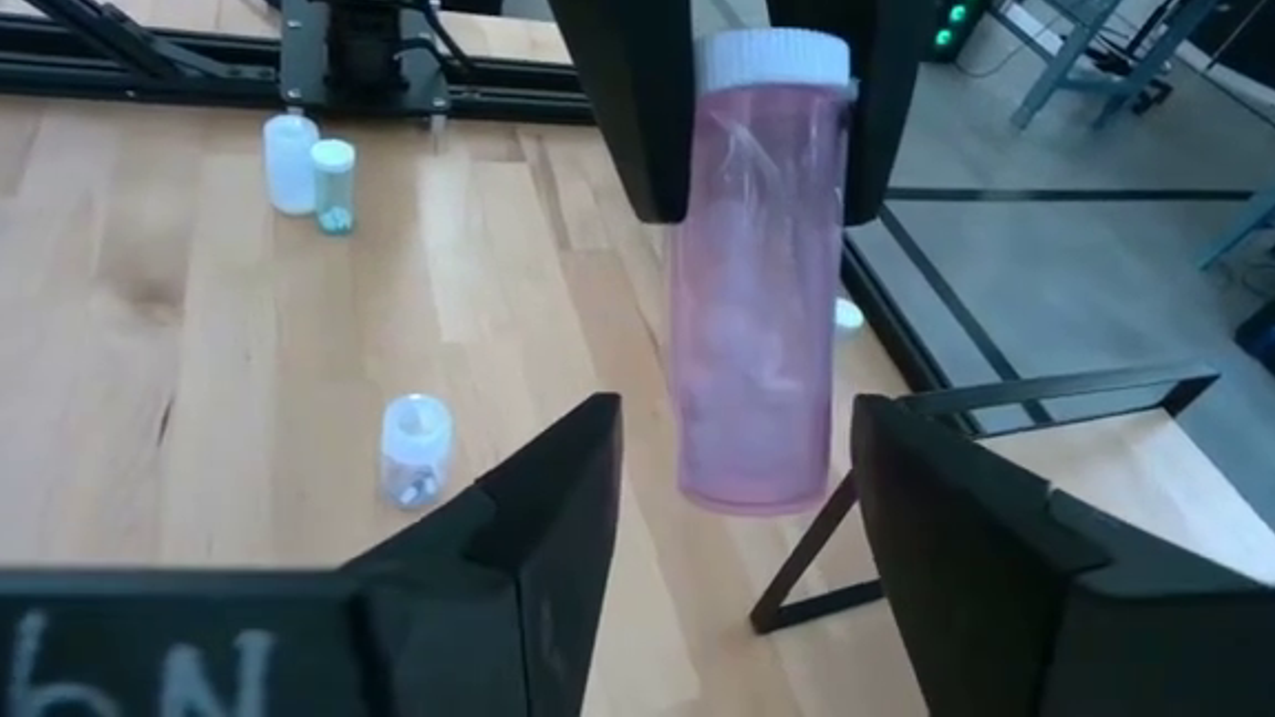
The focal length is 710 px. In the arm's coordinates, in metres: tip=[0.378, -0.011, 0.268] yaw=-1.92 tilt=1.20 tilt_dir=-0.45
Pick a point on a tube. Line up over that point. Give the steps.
Tube: at (753, 286)
Spot straight below the gripper: (737, 433)
Gap right in the image ≈ -0.007 m, ignoring height (the point only appears right of the landing spot because of the viewpoint)
Gap up in the image ≈ 0.003 m
Image right, in the arm's axes = (cos(yaw), sin(yaw)) = (cos(-1.92), sin(-1.92)) = (-0.342, -0.940)
Image up, in the arm's axes = (-sin(yaw), cos(yaw)) = (0.940, -0.342)
Move = gap right × image right + gap up × image up = -0.007 × (-0.342, -0.940) + 0.003 × (0.940, -0.342) = (0.005, 0.006) m
Goal = tip + move = (0.378, -0.011) + (0.005, 0.006) = (0.383, -0.005) m
Distance to move = √(0.005² + 0.006²) = 0.008 m
Already lined up (within 0.02 m)? 0.008 < 0.02, so yes
